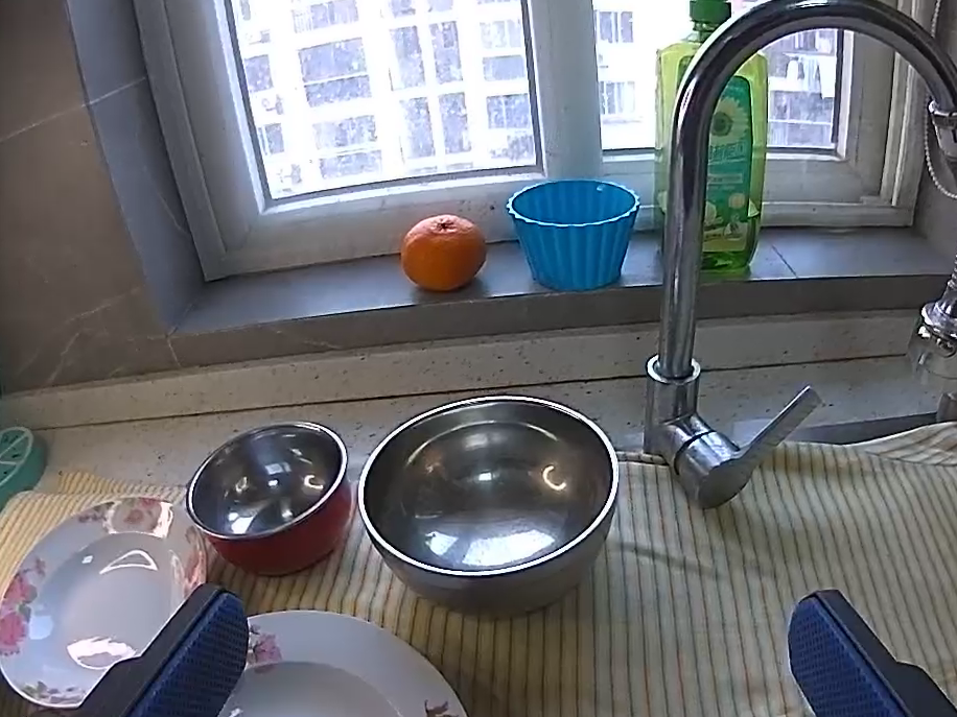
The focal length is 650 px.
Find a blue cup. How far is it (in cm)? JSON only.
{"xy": [576, 234], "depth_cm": 49.4}
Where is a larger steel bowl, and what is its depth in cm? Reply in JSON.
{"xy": [492, 500], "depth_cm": 39.1}
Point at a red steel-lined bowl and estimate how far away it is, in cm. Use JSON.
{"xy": [273, 495], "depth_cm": 42.3}
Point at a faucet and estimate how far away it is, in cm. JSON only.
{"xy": [685, 265], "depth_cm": 35.8}
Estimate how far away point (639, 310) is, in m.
0.553
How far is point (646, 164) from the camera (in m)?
0.619
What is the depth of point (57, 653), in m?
0.328
